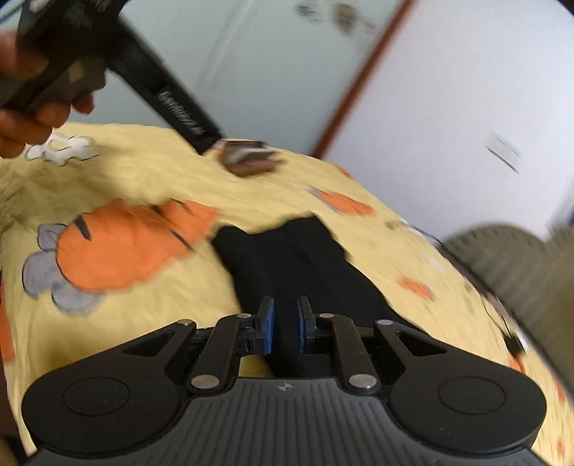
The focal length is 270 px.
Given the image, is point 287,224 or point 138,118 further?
point 138,118

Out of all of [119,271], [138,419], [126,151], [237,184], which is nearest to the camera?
[138,419]

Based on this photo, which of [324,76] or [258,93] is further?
[324,76]

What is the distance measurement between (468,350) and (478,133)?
103.9 centimetres

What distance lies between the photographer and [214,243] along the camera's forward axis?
9.97 inches

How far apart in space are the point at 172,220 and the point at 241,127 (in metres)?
0.805

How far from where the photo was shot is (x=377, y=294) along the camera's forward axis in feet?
1.052

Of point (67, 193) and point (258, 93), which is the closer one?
point (67, 193)

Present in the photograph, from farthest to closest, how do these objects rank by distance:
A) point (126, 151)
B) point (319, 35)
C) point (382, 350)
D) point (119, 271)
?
point (319, 35), point (126, 151), point (119, 271), point (382, 350)

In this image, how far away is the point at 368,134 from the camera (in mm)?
1231

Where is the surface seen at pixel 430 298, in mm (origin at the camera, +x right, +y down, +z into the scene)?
(266, 105, 433)

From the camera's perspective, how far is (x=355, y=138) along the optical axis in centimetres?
128.0

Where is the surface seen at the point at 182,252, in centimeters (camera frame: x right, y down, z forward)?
(-9.0, 1.1, 22.2)

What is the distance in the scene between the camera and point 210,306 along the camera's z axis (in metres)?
0.193

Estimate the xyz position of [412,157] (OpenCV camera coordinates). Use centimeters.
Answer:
(59.6, -39.1, 111.5)

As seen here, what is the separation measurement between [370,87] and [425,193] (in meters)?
0.618

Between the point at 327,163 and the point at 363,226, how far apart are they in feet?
1.399

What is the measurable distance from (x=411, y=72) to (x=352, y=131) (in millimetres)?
461

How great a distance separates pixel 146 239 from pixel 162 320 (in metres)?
0.081

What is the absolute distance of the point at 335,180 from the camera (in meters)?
0.761

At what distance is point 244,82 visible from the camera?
2.614 feet

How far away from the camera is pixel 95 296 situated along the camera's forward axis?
14.3cm

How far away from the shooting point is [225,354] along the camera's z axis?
0.068m
